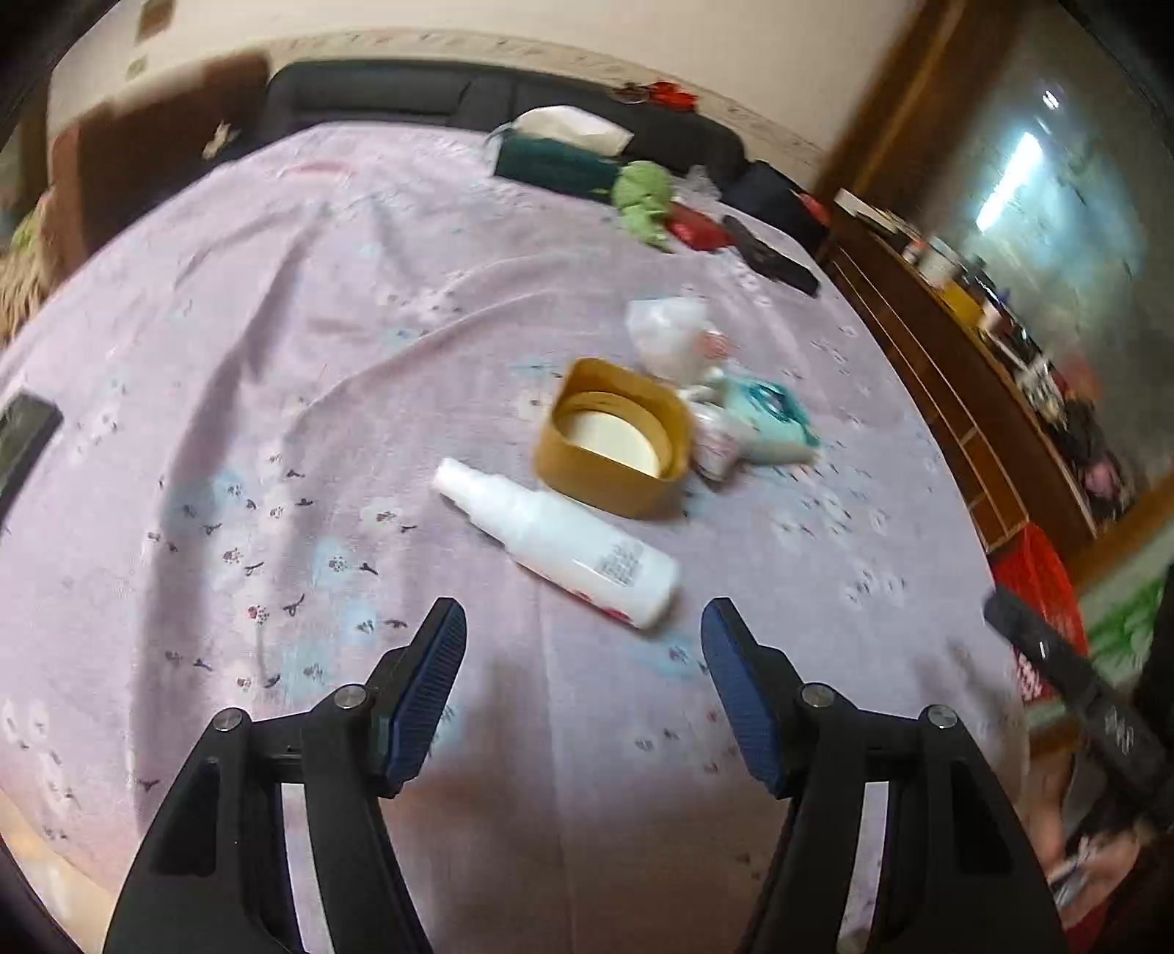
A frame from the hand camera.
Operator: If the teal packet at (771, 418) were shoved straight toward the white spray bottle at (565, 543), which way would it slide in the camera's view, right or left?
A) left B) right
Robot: A
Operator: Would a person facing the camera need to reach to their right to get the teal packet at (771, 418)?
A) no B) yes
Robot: A
